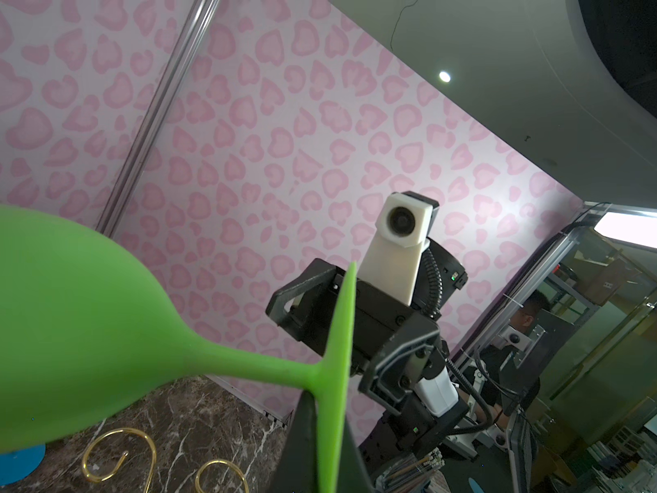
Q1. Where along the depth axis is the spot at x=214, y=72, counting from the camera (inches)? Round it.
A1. 26 in.

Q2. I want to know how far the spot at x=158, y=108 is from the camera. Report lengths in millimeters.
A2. 663 mm.

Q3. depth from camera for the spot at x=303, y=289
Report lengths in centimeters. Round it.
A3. 21 cm.

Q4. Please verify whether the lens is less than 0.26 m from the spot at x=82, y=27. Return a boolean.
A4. False

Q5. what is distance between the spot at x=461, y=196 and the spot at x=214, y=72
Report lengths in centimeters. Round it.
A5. 70 cm.

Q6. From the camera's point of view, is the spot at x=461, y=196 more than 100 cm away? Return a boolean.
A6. False

